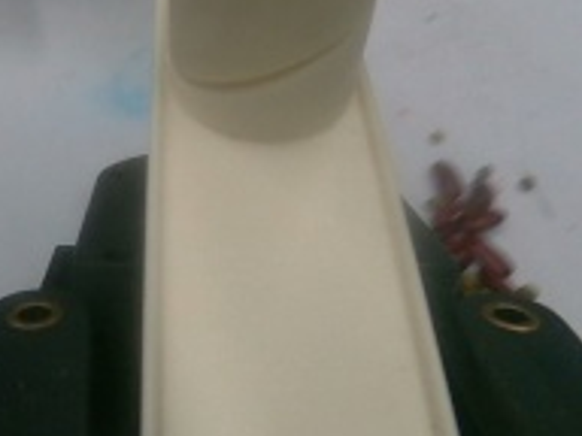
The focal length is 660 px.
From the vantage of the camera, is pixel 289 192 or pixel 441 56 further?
pixel 441 56

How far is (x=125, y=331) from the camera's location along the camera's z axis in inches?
3.01

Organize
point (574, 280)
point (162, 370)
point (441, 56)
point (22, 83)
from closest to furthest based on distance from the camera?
point (162, 370) < point (574, 280) < point (22, 83) < point (441, 56)

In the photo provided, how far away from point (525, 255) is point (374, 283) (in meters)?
0.153

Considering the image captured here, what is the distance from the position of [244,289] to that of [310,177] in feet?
0.062

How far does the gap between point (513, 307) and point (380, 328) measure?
0.015 metres

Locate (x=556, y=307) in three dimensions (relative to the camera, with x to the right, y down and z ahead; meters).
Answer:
(0.077, 0.026, 0.210)

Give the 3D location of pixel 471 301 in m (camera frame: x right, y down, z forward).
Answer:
(0.020, 0.009, 0.080)

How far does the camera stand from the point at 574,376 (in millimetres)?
69

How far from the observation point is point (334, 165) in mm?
90

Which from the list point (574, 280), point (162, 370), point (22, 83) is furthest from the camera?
point (22, 83)

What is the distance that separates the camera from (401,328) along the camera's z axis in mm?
77

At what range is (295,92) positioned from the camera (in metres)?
0.086

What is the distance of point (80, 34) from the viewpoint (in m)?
0.263

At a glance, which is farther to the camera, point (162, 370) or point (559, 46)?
point (559, 46)

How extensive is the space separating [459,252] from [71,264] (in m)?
0.158

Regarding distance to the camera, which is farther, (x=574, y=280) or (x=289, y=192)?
(x=574, y=280)

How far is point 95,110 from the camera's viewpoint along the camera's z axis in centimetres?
23.8

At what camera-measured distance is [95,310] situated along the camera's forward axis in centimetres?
7.8

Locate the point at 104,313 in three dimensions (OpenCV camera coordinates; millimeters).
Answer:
(-22, 12, 77)

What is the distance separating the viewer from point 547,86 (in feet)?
0.893

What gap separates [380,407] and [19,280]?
0.151 m

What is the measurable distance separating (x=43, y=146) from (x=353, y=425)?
187mm
